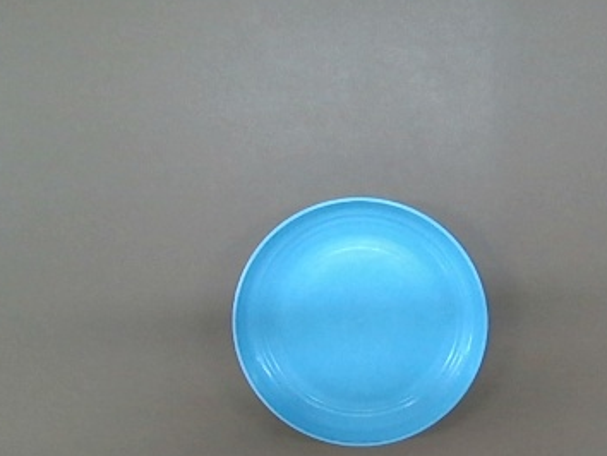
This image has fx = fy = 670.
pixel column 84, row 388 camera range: 56.1 cm
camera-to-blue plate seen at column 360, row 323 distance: 52.9 cm
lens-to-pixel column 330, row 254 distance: 52.8 cm
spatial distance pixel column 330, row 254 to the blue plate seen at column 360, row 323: 6.1 cm
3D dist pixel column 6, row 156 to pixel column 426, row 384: 38.0 cm
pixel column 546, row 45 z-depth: 50.7 cm
